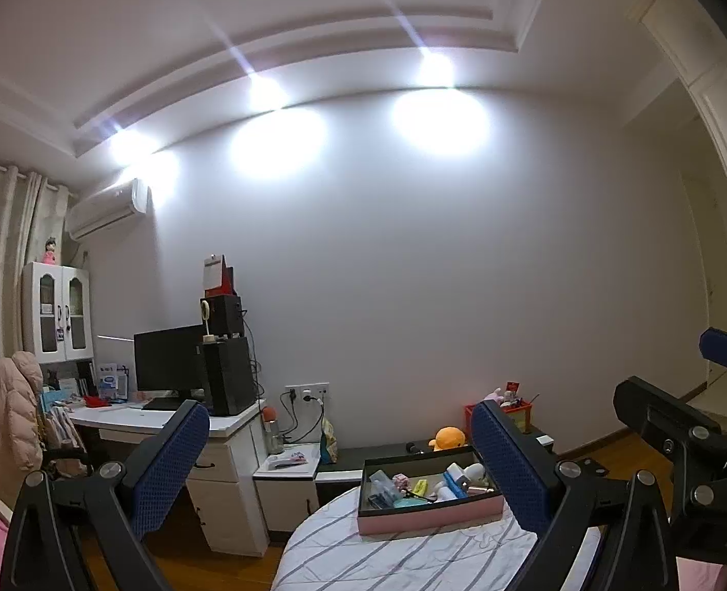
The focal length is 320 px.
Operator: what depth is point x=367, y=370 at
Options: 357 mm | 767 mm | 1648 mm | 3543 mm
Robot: 1648 mm
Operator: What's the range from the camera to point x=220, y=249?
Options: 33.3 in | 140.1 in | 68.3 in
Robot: 68.3 in
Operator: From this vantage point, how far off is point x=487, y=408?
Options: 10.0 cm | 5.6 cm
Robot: 10.0 cm
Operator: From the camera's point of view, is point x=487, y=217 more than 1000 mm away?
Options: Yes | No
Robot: Yes
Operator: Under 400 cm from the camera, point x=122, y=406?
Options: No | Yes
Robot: Yes
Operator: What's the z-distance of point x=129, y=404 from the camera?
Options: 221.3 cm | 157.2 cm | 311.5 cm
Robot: 157.2 cm
